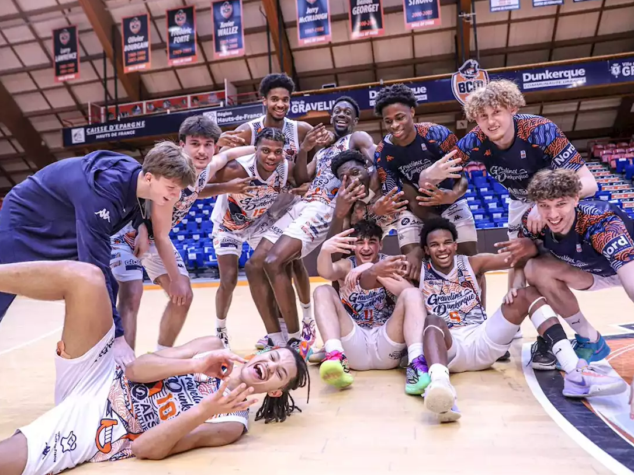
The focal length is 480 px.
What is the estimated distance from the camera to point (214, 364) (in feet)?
6.81

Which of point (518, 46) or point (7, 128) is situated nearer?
point (518, 46)

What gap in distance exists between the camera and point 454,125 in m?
15.9

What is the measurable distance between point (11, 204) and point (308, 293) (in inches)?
106

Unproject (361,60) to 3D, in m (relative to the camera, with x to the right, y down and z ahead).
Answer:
(1.37, -5.41, 14.79)

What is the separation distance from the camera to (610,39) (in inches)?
547

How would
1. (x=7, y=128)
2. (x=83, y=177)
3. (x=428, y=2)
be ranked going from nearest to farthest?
(x=83, y=177), (x=428, y=2), (x=7, y=128)

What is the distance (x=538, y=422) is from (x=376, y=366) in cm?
125

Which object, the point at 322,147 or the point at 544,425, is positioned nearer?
the point at 544,425

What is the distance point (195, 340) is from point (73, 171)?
3.31ft

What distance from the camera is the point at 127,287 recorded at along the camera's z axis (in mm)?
3325

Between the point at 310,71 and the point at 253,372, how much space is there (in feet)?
46.9

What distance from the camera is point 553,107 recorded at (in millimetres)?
15313

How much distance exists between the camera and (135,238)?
338 cm

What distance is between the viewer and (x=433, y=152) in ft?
11.9

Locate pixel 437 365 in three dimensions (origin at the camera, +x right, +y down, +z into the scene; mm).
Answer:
(620, 658, 2496)

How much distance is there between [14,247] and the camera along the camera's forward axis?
2308mm

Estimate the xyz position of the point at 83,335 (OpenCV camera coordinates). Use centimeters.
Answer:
(-95, 40, 196)

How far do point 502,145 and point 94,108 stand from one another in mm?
15831

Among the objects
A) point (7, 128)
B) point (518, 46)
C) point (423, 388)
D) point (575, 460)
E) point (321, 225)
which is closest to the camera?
point (575, 460)

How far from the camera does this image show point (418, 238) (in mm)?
3787

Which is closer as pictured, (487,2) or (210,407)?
(210,407)

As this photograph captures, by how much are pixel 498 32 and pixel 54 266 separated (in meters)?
14.8
